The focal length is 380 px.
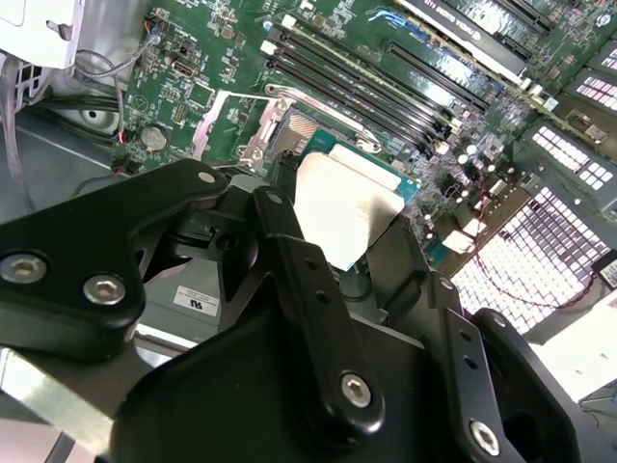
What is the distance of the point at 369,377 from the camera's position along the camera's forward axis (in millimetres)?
67

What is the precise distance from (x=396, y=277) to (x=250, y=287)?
0.060m

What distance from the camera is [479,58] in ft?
0.680

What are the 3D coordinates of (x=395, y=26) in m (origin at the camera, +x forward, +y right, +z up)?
(0.259, 0.060, 0.139)

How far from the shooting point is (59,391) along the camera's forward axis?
2.33 inches

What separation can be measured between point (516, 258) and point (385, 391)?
0.251 meters

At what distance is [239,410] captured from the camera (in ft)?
0.195

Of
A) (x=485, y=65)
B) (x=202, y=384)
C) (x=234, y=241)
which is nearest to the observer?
(x=202, y=384)

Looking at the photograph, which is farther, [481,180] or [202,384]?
[481,180]

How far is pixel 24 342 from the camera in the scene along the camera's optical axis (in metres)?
0.059

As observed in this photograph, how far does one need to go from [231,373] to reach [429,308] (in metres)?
0.066

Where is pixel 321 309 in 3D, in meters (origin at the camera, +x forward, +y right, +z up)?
(0.077, 0.003, -0.016)

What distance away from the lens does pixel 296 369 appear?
69mm

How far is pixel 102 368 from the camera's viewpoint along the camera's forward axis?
63mm

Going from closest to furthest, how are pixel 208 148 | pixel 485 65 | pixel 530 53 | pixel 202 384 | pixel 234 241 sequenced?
1. pixel 202 384
2. pixel 234 241
3. pixel 485 65
4. pixel 530 53
5. pixel 208 148

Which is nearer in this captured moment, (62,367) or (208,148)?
(62,367)

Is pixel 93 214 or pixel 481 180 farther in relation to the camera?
pixel 481 180

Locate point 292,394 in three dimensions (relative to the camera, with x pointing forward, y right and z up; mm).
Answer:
(66, -3, -29)

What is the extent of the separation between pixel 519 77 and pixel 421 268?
0.508 ft

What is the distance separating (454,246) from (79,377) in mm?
316

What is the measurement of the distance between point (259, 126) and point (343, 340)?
254mm

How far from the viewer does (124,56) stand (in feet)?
0.940

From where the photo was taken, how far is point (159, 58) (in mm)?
275
